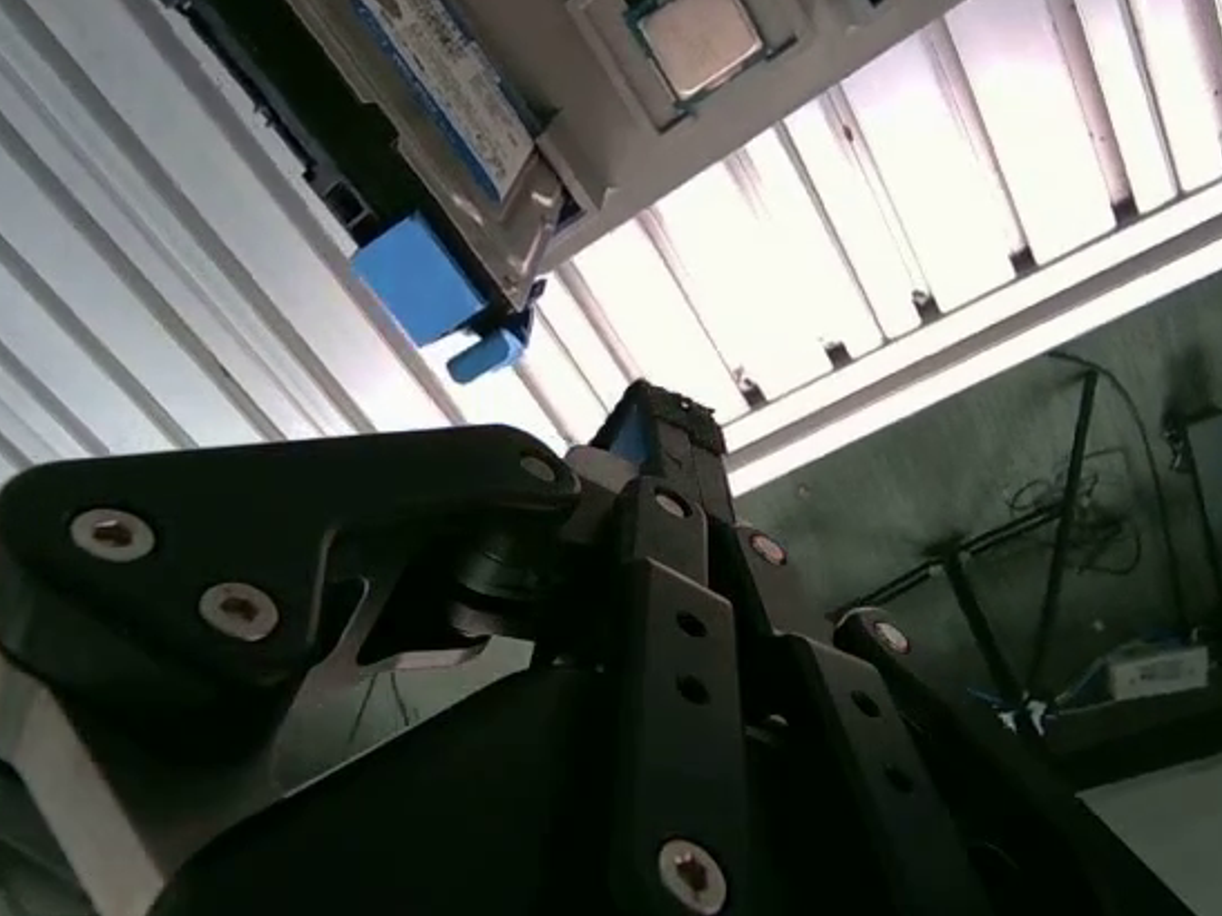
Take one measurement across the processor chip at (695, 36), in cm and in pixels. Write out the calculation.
Physical size: about 3.3 cm
Endpoints: (655, 58), (744, 11)
Apparent size = sqrt((744 - 655)^2 + (58 - 11)^2) = 101 px
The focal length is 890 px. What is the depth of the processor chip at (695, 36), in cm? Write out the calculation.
Distance = focal length * physical size / apparent size = 890 * 3.3 / 101 = 29.1 cm
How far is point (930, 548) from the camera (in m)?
1.43
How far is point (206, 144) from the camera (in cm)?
34.4
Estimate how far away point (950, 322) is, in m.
0.37
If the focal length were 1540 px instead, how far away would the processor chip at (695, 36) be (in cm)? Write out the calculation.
Distance = focal length * physical size / apparent size = 1540 * 3.3 / 101 = 50.3 cm
